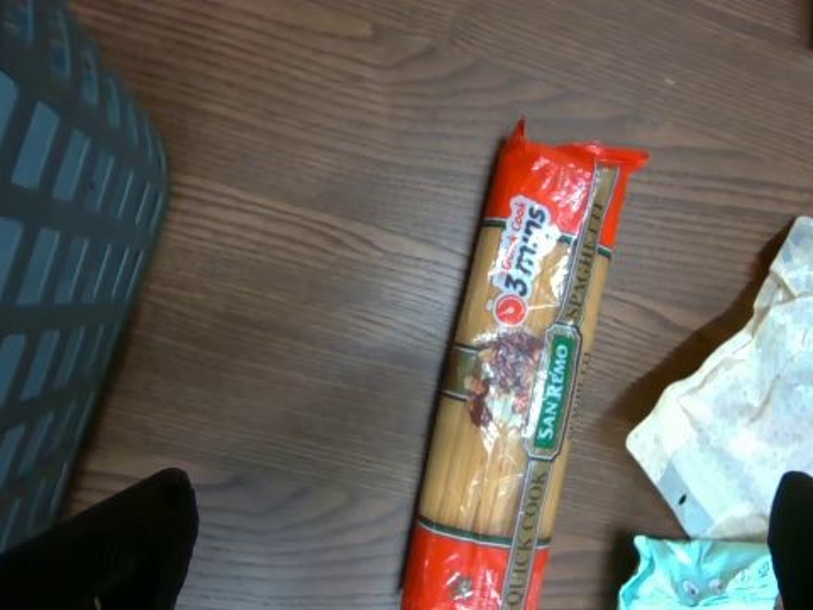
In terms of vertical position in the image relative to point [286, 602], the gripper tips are further up.
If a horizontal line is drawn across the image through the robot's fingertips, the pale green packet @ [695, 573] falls below it.
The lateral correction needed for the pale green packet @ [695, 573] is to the right.
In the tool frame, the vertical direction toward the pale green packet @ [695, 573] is down.
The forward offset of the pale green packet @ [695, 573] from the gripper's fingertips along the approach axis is 163mm.
